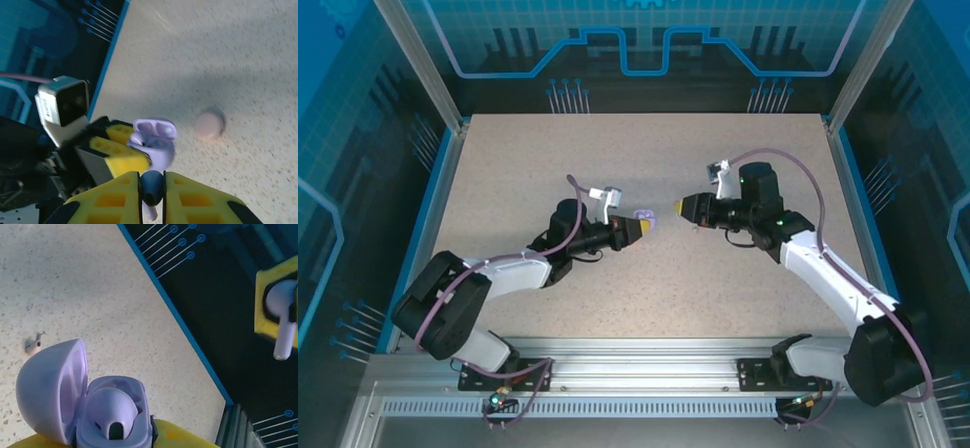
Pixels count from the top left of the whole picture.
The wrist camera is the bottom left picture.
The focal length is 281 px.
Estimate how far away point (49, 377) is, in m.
0.069
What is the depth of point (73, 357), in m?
0.084
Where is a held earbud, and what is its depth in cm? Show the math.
Pixel: (281, 319)
Opposite edges: (280, 360), (282, 281)
Size in the image = √((282 - 280)² + (360 - 281)²) = 79 px
Actual size ≈ 3.4 cm
Distance from the camera = focal length · actual size / size in the image = 281 · 3.4 / 79 = 12.1 cm
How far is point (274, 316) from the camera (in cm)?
12.4
